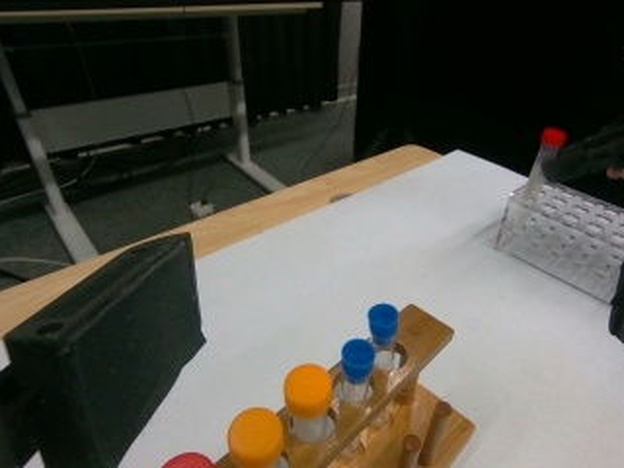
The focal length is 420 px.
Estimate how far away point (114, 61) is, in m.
1.72
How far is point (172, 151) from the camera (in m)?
2.02
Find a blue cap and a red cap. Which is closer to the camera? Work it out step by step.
Blue cap: pixel (357, 350), depth ≈ 20.3 cm
Red cap: pixel (552, 139), depth ≈ 40.8 cm
Depths: 20.3 < 40.8
Answer: blue cap
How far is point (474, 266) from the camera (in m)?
0.46
